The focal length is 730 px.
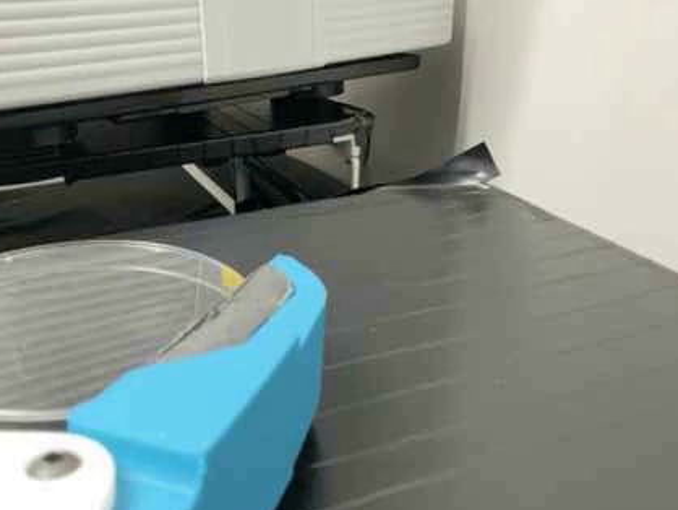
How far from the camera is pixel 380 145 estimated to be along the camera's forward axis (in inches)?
22.81

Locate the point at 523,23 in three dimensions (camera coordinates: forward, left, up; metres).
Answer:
(0.429, -0.107, 0.135)

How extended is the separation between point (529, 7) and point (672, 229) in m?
0.15

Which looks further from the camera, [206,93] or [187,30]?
[206,93]

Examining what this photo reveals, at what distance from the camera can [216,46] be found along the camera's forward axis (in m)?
0.37

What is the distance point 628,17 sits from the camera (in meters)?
0.37

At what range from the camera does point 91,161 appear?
1.330 ft

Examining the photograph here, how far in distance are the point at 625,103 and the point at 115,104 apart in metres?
0.26

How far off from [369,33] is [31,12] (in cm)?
19.2

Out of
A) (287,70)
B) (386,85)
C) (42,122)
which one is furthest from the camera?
(386,85)

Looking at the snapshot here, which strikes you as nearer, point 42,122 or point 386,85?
point 42,122

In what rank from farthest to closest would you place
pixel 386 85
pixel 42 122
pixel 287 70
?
1. pixel 386 85
2. pixel 287 70
3. pixel 42 122

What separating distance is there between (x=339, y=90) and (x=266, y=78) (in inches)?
5.16

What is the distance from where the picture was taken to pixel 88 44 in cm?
33.2

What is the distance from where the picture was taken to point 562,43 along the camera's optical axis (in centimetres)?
41.0

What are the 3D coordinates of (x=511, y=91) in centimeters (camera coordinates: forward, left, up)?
(45.0, -10.5, 10.0)

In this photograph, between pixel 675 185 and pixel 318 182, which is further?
pixel 318 182

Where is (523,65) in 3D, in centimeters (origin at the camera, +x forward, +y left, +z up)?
(43.7, -10.9, 11.2)

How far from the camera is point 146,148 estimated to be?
1.368ft

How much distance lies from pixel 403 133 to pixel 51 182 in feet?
0.87

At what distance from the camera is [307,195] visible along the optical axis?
603 mm

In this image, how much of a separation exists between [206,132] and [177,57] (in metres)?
0.09

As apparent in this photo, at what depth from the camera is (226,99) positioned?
0.42 metres
